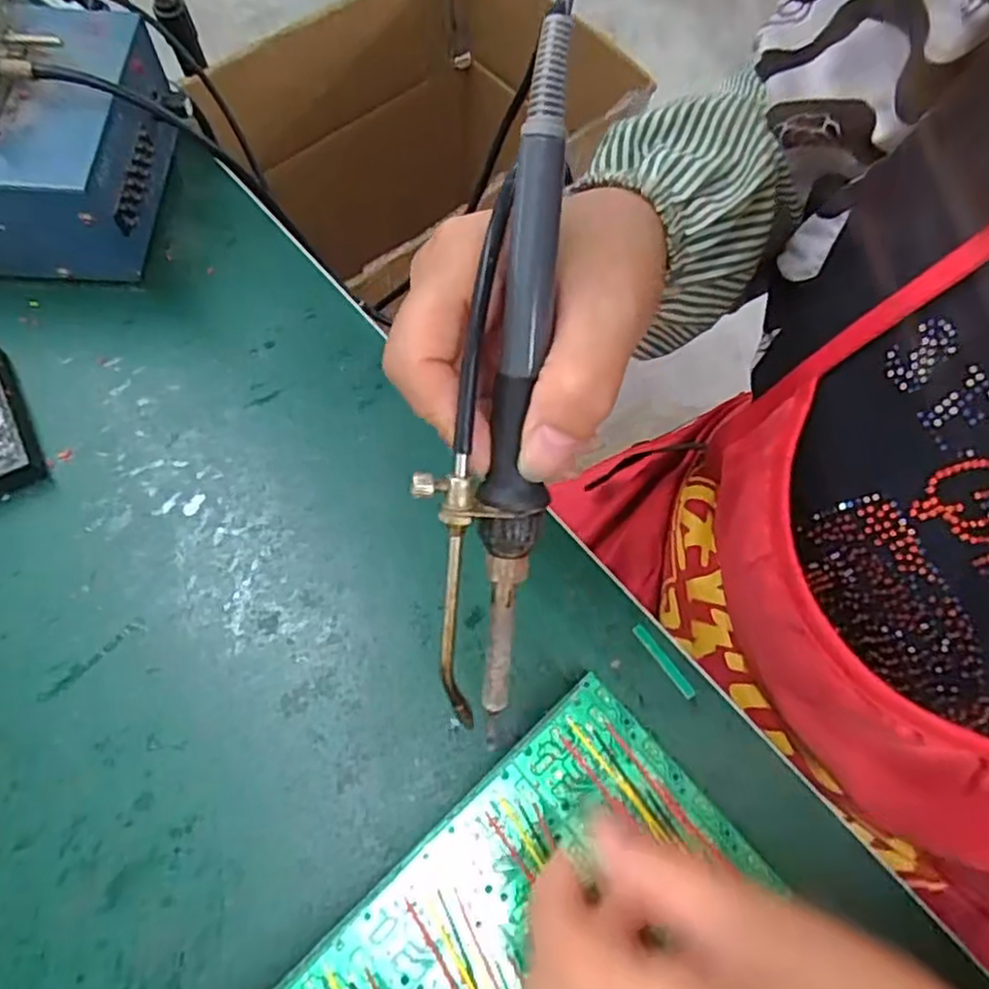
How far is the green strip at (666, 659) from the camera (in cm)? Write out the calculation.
Edge pixels: (635, 625), (694, 698)
Physical size ≈ 4.0 cm
Size in pixels = √((694 − 635)² + (698 − 625)²) = 94 px
Focal length ≈ 730 px
Distance = focal length × physical size / size in pixels = 730 × 4.0 / 94 = 31.1 cm
